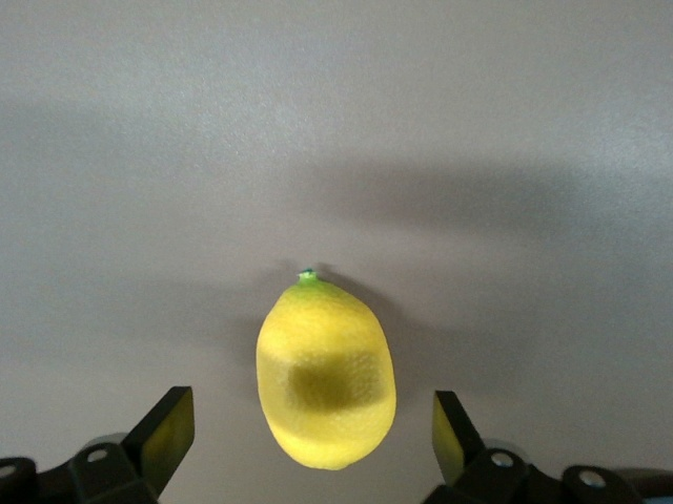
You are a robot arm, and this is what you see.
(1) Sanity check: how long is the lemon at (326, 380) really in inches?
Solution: The overall length of the lemon at (326, 380) works out to 3.6 inches.
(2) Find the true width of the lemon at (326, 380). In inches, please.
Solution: The span of the lemon at (326, 380) from edge to edge is 2.4 inches.
